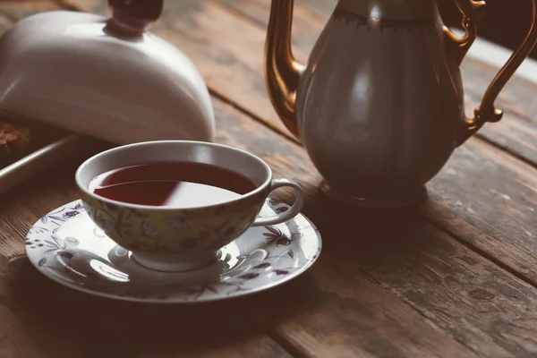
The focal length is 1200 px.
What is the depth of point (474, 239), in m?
0.69
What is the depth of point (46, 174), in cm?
73.7
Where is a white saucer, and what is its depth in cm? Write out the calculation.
Position in the image: (133, 282)
Edges: (29, 258), (313, 260)
Size in pixels = sqrt((313 - 29)**2 + (260 - 258)**2) = 284 px
Physical size ~ 14.3 cm
Distance = focal length * physical size / size in pixels = 1200 * 14.3 / 284 = 60.4 cm
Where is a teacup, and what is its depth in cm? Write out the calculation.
Position in the image: (181, 225)
Edges: (86, 207), (302, 201)
Size in pixels = sqrt((302 - 86)**2 + (207 - 201)**2) = 216 px
Physical size ~ 10.6 cm
Distance = focal length * physical size / size in pixels = 1200 * 10.6 / 216 = 58.9 cm
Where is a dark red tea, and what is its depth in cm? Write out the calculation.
Position in the image: (170, 183)
Edges: (89, 183), (254, 185)
Size in pixels = sqrt((254 - 89)**2 + (185 - 183)**2) = 165 px
Physical size ~ 8.6 cm
Distance = focal length * physical size / size in pixels = 1200 * 8.6 / 165 = 62.5 cm
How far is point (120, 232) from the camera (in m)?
0.58
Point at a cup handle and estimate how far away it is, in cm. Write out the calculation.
Position in the image: (291, 209)
Edges: (264, 225), (297, 183)
Size in pixels = sqrt((297 - 264)**2 + (225 - 183)**2) = 53 px
Physical size ~ 2.8 cm
Distance = focal length * physical size / size in pixels = 1200 * 2.8 / 53 = 63.4 cm
